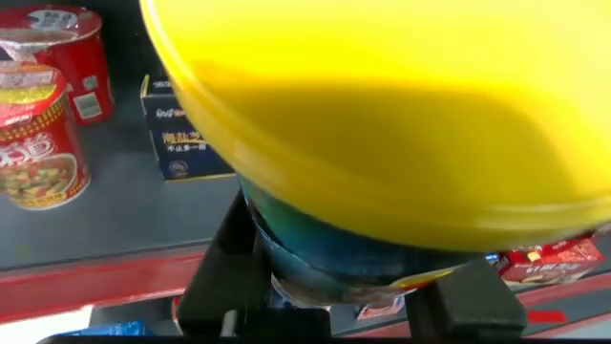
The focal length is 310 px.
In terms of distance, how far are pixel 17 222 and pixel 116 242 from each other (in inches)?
3.17

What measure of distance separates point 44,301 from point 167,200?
0.398ft

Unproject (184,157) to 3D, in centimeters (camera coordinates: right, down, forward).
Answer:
(-11.5, -1.9, 29.2)

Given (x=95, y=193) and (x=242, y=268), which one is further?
(x=95, y=193)

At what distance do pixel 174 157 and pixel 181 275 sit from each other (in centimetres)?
10.7

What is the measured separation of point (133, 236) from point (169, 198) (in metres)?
0.046

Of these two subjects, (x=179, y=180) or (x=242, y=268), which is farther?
(x=179, y=180)

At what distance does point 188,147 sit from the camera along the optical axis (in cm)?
28.6

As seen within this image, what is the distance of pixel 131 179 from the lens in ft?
0.993

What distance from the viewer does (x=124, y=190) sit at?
0.293 metres

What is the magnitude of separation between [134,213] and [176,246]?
0.052 metres

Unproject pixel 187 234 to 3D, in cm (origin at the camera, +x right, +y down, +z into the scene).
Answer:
(-10.6, 5.0, 27.6)

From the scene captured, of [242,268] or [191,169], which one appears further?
[191,169]

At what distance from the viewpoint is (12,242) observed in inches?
9.66

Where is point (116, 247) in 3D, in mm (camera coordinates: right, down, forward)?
(-159, 58, 259)

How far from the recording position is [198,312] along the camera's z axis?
6.6 centimetres

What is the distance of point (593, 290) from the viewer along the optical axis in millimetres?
798

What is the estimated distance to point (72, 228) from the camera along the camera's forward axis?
0.854 ft

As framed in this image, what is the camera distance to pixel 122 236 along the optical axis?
0.265 metres

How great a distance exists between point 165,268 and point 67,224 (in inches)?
3.53

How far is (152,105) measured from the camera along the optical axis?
0.244 metres
